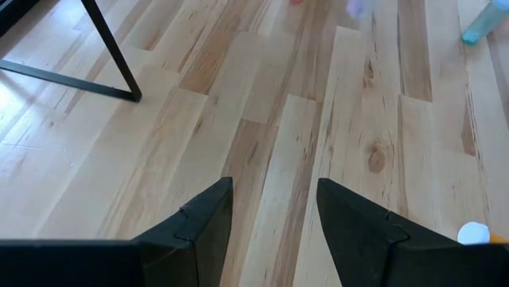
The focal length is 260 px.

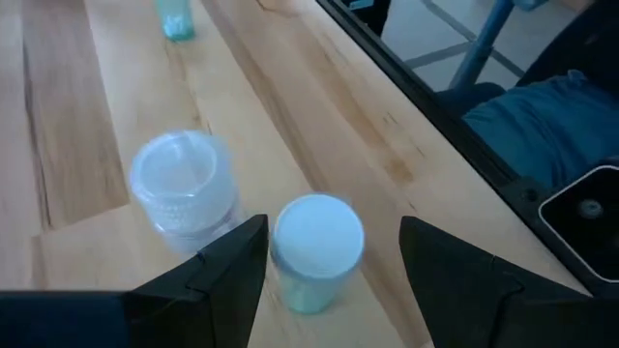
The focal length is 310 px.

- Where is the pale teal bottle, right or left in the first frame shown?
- Right.
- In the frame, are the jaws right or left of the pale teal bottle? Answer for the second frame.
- Right.
